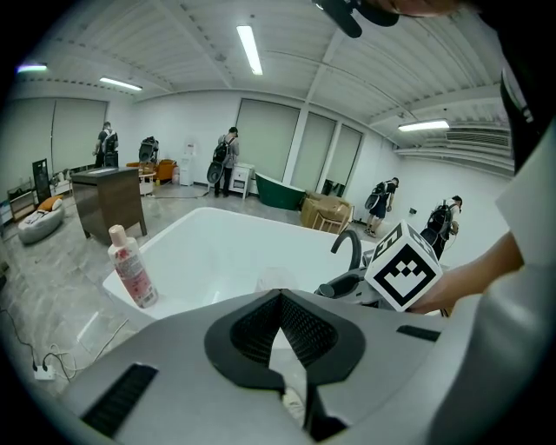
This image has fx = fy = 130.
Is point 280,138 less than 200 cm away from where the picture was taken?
No
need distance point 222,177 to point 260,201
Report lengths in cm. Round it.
About 106 cm
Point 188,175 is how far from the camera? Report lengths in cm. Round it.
About 297 cm
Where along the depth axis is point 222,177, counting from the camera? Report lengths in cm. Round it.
About 280 cm
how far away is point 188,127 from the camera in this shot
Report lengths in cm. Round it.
About 266 cm
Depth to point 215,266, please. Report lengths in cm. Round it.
About 86 cm
